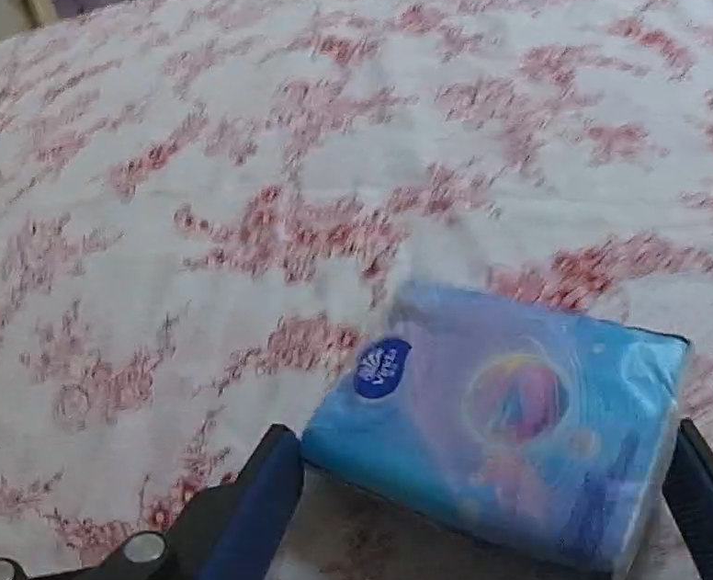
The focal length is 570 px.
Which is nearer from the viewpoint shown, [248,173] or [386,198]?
[386,198]

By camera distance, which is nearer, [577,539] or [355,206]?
[577,539]

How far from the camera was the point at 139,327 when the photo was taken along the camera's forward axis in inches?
6.81

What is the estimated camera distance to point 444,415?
0.332ft

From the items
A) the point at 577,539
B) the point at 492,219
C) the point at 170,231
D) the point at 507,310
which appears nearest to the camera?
the point at 577,539

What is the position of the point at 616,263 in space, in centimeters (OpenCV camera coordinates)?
(7.5, -0.8, 15.1)

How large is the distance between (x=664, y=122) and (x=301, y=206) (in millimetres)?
141

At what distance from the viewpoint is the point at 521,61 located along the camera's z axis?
0.23m

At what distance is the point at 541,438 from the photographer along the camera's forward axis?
92mm

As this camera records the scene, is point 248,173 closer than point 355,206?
No

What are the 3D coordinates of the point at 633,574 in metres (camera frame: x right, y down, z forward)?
(0.055, 0.061, 0.097)

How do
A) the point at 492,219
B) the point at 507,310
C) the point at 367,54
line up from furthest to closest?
the point at 367,54 → the point at 492,219 → the point at 507,310

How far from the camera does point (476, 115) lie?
0.686 feet

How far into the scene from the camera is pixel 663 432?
0.09m

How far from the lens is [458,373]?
0.345 feet

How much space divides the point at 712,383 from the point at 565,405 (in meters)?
0.06

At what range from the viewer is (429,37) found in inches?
10.25

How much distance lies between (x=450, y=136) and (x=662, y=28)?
0.15 metres

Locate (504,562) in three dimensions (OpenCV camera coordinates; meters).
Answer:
(0.029, 0.058, 0.107)

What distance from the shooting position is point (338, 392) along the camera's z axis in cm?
11.4

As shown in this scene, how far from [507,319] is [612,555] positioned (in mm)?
50

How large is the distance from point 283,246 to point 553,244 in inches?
3.33

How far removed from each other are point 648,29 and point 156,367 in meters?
0.27
